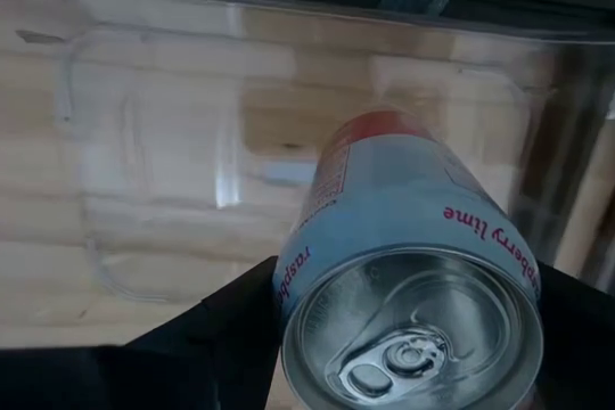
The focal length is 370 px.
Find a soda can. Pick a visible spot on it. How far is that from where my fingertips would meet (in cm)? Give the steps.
Where the fingertips would meet: pixel (391, 269), depth: about 10.9 cm
Soda can: pixel (407, 279), depth: about 7.6 cm
Forward = object depth - fingertip depth = 7.6 - 10.9 = -3.3 cm
Right of the fingertips: about 0.0 cm
Down from the fingertips: about -0.4 cm
Straight-line distance = sqrt(forward^2 + right^2 + down^2) = sqrt((-3.3)^2 + 0.0^2 + (-0.4)^2) = 3.3 cm
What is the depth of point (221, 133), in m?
0.183
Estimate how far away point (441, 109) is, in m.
0.184
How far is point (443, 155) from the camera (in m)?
0.110
